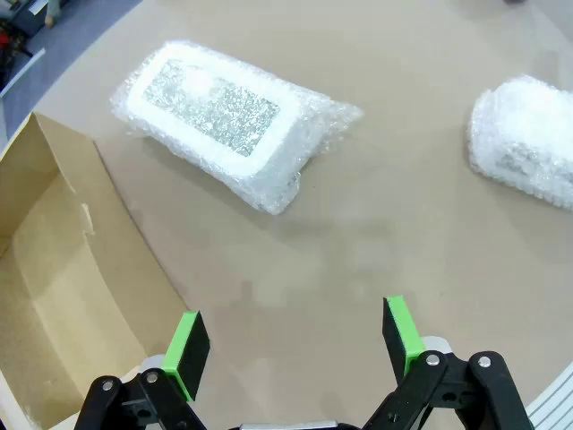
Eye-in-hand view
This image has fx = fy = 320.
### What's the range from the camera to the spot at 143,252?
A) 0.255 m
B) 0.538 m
A

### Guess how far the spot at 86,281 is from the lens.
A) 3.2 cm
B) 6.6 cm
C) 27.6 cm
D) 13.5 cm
C

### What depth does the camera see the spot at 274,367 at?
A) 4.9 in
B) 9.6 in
B

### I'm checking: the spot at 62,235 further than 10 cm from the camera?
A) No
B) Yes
B

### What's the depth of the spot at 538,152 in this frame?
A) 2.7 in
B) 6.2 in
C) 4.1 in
B

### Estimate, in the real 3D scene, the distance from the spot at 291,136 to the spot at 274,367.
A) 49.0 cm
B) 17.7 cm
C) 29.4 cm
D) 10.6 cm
B

